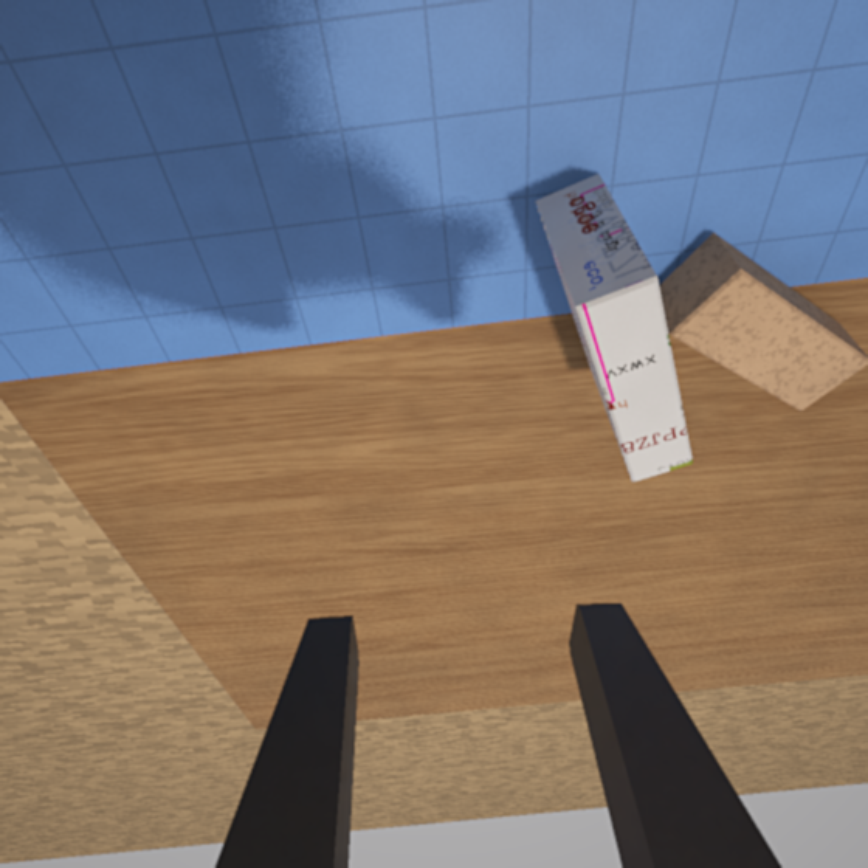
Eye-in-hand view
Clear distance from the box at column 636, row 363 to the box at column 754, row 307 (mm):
5
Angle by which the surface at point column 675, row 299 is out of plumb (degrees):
0
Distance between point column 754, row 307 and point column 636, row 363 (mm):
50
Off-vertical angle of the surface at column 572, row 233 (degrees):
0
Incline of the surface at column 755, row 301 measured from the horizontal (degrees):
0
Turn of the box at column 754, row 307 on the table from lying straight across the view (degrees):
33
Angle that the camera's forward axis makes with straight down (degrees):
47
